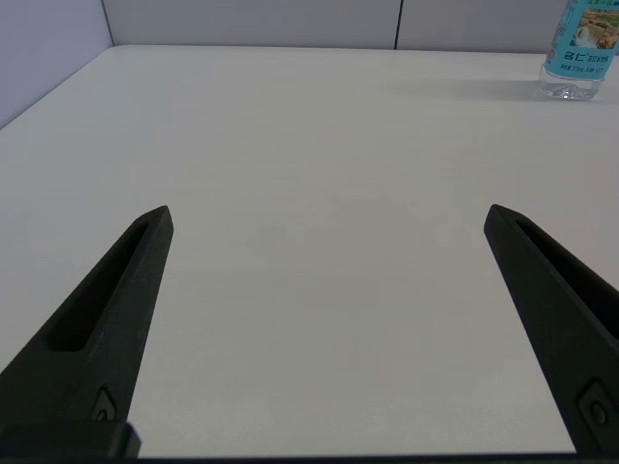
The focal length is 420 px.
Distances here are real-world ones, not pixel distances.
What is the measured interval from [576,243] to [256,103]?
320 millimetres

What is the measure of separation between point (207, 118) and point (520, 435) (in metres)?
0.360

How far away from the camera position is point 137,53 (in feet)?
1.855

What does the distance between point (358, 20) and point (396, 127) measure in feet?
0.833

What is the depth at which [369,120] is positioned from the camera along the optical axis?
0.414 m

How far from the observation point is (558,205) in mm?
308

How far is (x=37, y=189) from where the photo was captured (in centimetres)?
31.1

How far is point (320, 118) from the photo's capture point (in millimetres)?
415

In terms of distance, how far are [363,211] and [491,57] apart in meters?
0.408

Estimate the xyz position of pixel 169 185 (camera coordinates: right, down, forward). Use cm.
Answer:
(-10.8, -3.6, 31.9)

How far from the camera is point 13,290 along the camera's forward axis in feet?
0.770

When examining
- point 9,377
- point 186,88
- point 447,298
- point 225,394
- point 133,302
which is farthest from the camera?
point 186,88

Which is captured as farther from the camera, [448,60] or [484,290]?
[448,60]

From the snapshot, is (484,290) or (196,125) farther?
(196,125)

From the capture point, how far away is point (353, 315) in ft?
0.743

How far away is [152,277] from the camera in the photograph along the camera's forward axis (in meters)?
0.101

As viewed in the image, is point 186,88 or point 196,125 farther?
point 186,88

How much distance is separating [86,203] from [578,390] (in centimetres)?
31.1

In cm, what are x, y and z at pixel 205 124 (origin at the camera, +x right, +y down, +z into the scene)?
(-10.1, -10.3, 40.1)

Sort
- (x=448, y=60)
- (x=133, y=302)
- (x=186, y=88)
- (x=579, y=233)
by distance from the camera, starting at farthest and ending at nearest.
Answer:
(x=448, y=60)
(x=186, y=88)
(x=579, y=233)
(x=133, y=302)

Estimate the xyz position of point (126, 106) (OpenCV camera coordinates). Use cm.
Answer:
(-19.1, -13.1, 43.0)

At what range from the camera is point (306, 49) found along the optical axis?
1.920 feet

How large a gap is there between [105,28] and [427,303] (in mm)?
586
